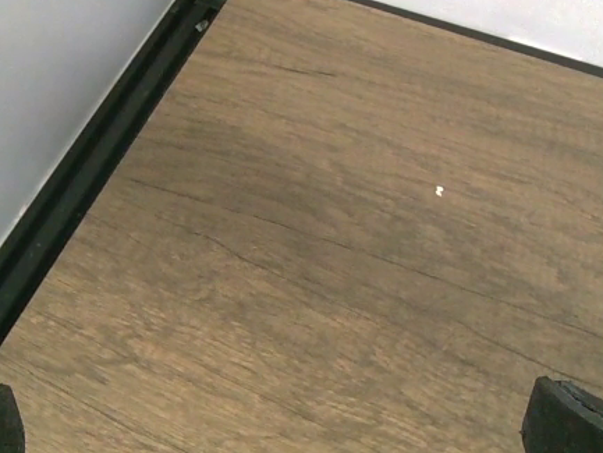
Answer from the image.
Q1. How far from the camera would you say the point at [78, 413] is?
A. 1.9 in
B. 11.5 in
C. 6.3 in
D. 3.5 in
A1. B.

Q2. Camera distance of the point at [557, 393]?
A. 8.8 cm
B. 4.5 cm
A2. A.

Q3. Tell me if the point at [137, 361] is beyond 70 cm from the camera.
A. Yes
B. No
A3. B.

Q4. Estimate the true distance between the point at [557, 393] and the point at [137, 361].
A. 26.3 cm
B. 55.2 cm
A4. A.

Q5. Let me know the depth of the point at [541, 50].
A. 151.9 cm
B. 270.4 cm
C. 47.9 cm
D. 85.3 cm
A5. C.

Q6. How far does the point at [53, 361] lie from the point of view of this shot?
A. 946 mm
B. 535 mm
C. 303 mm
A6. C.

